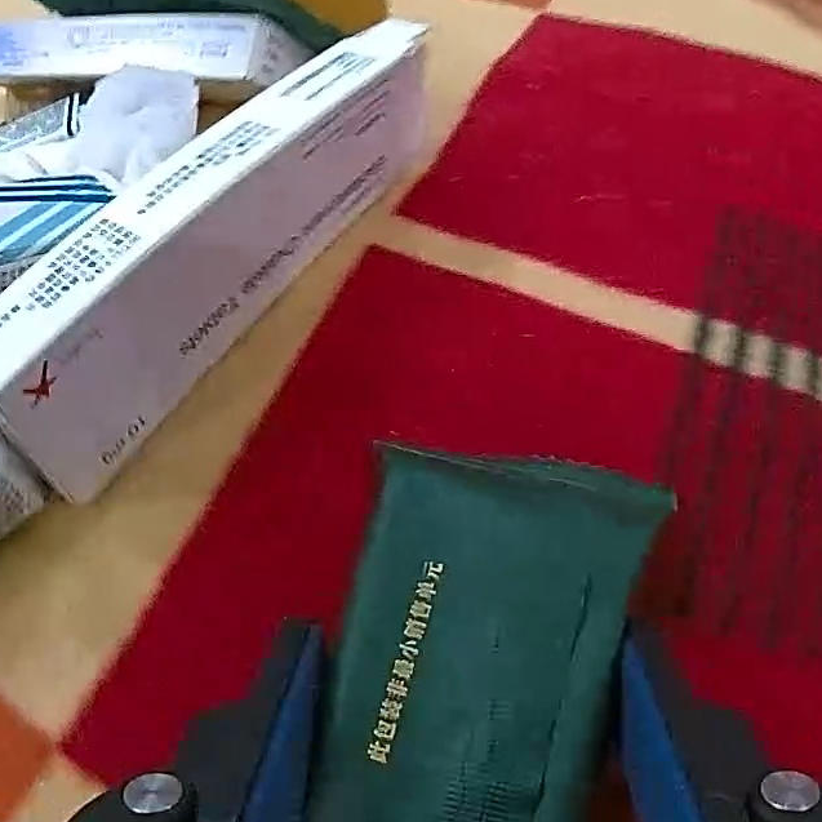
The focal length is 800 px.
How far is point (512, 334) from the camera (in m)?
0.167
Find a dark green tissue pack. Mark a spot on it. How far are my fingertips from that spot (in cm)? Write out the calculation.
Where the fingertips would meet: pixel (459, 660), depth ~ 12.9 cm
Dark green tissue pack: pixel (471, 709), depth ~ 10.2 cm
Forward = object depth - fingertip depth = 10.2 - 12.9 = -2.7 cm
Right of the fingertips ~ 0.1 cm
Down from the fingertips ~ -0.1 cm
Straight-line distance = sqrt(forward**2 + right**2 + down**2) = sqrt((-2.7)**2 + 0.1**2 + (-0.1)**2) = 2.7 cm
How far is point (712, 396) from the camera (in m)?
0.157
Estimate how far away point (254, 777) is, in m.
0.081
